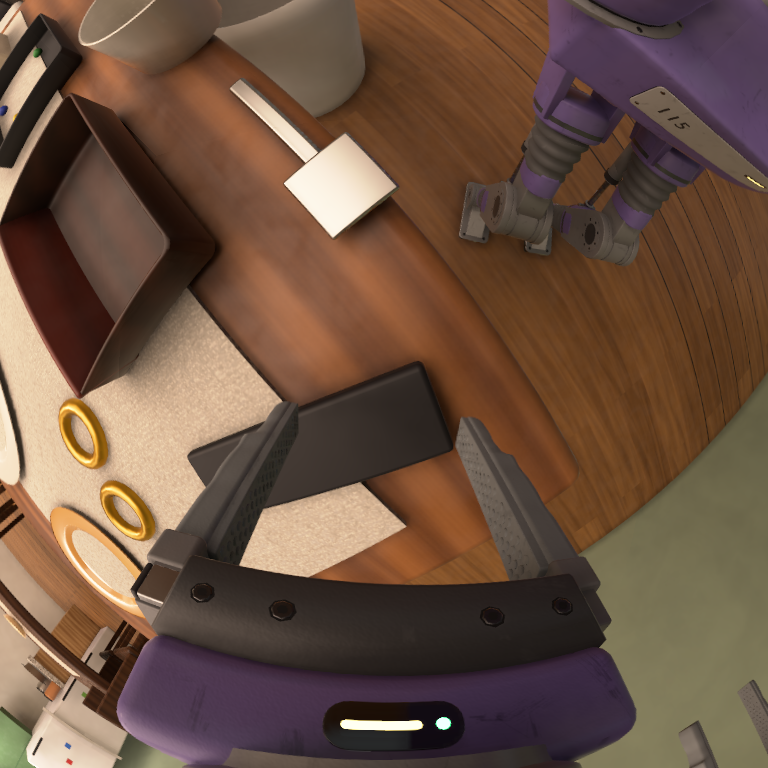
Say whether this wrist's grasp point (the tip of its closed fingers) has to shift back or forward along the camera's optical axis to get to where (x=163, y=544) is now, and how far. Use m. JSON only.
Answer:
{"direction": "back", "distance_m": 0.105}

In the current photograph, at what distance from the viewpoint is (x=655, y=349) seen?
0.965 m

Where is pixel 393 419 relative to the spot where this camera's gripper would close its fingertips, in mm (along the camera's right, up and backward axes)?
(8, 0, -27)

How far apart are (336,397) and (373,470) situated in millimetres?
52

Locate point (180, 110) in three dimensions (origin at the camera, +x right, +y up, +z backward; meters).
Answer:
(-0.140, 0.188, -0.147)

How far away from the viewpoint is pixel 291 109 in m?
0.152

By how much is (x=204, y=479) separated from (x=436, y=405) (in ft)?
0.566

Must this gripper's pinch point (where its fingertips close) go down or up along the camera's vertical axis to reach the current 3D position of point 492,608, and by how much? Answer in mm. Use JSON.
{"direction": "down", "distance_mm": 20}

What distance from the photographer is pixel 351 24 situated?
1.538 feet

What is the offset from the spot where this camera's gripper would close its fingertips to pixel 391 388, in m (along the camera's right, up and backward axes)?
(0.007, 0.018, -0.022)

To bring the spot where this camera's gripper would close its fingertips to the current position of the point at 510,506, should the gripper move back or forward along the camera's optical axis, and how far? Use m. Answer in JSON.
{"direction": "back", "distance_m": 0.069}

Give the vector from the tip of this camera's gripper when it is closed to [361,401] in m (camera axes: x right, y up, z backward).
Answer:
(-0.010, 0.011, -0.025)

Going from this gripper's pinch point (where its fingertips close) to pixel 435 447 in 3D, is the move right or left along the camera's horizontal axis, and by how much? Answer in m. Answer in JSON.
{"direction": "right", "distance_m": 0.033}

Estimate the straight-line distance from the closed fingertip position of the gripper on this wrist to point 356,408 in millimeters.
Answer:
30

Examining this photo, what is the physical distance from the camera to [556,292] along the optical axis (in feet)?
3.056

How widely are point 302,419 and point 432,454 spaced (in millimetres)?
81

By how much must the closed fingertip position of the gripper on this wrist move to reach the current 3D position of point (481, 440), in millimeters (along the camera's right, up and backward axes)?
(45, -4, 26)

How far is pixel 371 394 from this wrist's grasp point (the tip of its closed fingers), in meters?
0.028

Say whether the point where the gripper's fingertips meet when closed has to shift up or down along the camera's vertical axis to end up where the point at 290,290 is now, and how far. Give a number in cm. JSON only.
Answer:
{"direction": "up", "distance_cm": 7.5}

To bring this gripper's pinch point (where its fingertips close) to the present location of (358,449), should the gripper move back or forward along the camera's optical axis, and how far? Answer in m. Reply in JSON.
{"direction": "forward", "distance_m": 0.034}
